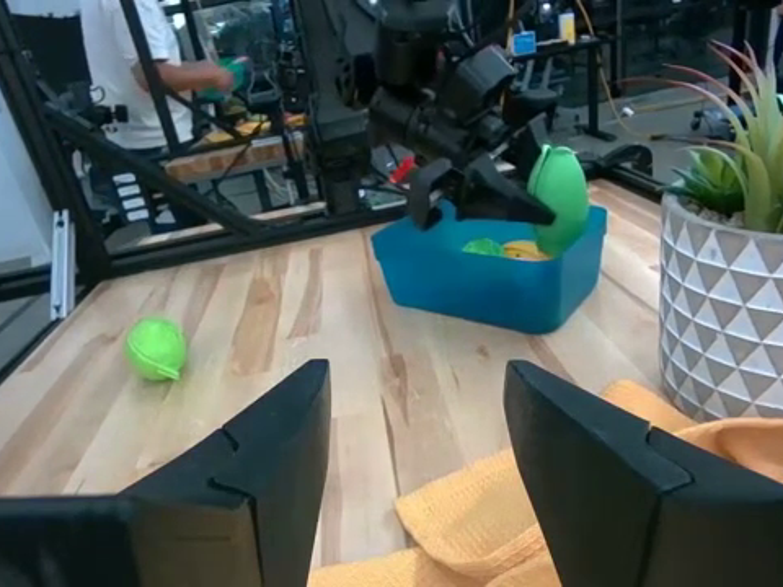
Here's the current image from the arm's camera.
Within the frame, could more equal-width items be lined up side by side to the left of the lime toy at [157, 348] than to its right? No.
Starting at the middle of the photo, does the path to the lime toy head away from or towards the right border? Away from.
